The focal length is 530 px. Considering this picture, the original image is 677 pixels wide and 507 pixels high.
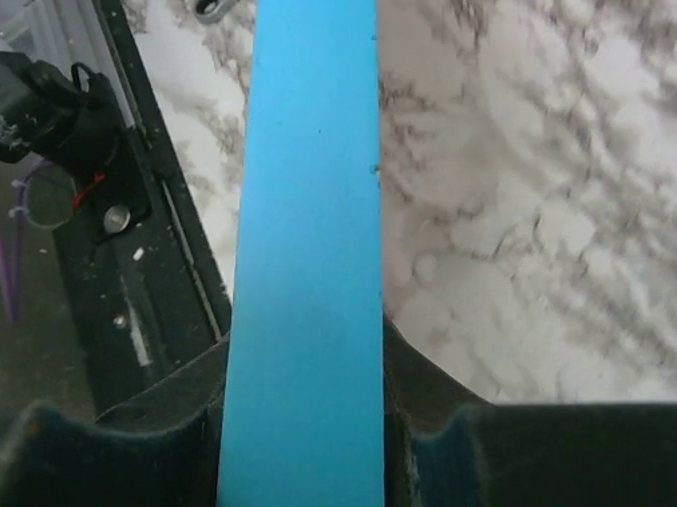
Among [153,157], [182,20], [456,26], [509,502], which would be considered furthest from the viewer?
[182,20]

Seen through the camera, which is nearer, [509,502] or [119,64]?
[509,502]

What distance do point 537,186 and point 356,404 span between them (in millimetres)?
355

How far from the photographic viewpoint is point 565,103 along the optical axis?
395 mm

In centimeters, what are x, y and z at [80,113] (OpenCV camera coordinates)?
(-23.6, -12.9, 47.7)

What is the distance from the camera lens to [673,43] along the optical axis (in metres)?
0.380

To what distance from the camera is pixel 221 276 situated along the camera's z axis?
1.494ft

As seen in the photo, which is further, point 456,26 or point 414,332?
point 456,26

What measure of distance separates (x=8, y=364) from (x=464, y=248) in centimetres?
44.1

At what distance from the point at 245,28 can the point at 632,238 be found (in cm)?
40.6

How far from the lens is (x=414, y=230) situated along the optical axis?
1.336ft

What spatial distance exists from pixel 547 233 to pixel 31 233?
50.0 centimetres

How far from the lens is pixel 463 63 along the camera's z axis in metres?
0.434

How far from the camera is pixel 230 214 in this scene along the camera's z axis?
18.47 inches

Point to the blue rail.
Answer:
(307, 183)

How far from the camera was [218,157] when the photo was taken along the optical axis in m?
0.493

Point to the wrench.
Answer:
(224, 0)

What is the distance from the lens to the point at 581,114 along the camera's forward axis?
389mm

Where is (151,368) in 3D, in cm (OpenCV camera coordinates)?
(-15.9, 9.8, 45.0)
